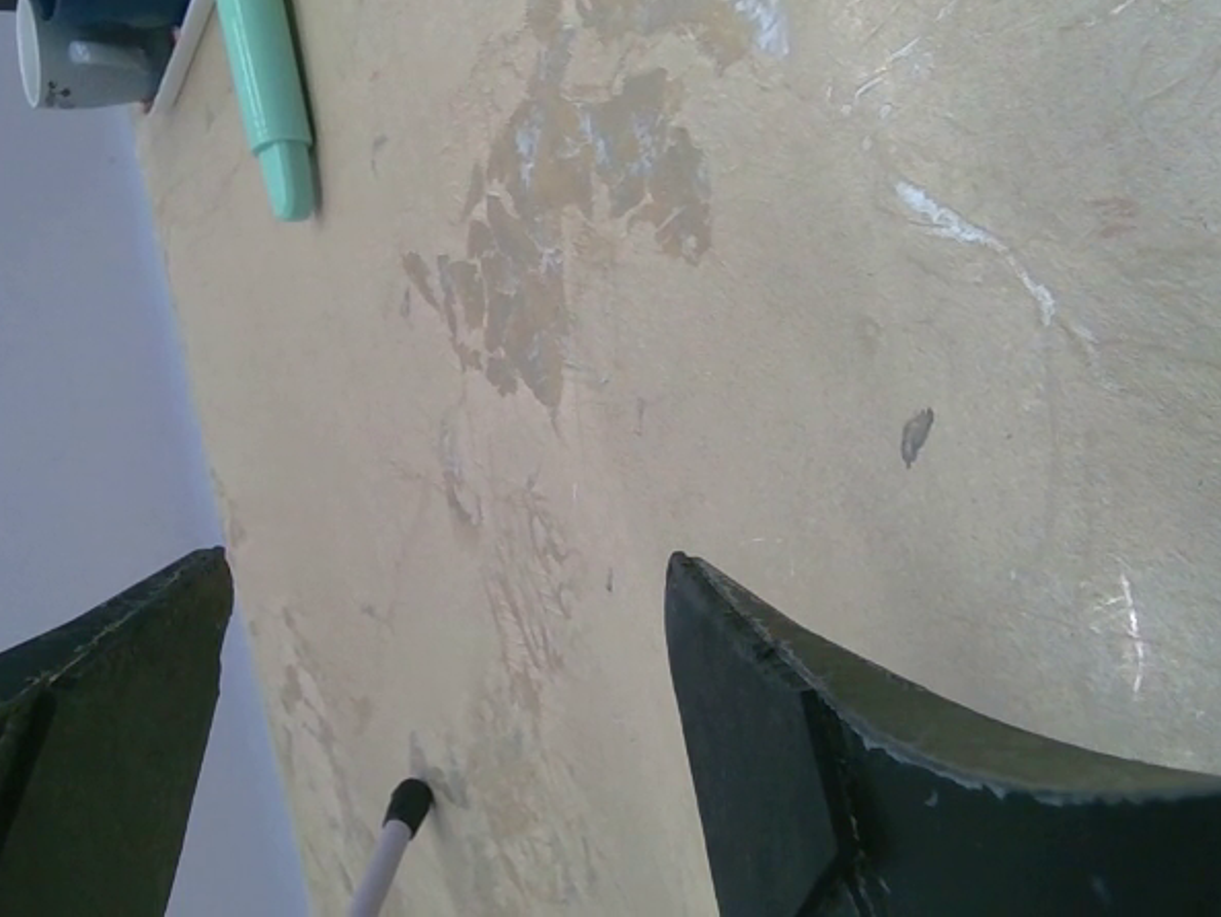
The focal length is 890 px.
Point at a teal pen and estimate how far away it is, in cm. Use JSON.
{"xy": [260, 93], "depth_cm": 42.8}
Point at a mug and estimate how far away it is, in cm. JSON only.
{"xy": [91, 68], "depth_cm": 55.7}
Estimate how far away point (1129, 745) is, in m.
0.176
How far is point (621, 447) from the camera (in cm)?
28.9
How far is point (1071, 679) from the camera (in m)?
0.183
